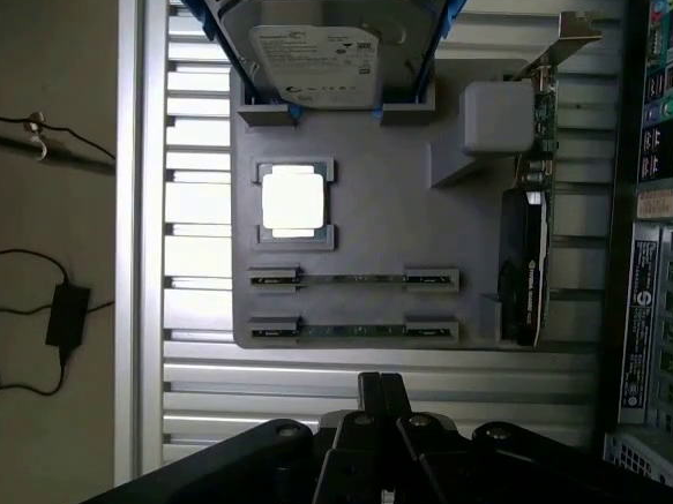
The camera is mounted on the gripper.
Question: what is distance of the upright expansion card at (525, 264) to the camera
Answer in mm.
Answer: 255 millimetres

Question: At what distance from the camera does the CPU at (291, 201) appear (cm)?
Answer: 31.5 centimetres

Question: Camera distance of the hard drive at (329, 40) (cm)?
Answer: 21.8 centimetres

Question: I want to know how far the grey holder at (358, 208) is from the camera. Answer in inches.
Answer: 12.8 inches

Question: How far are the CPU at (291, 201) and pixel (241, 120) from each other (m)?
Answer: 0.071 metres

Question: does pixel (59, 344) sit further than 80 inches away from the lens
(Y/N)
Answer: N

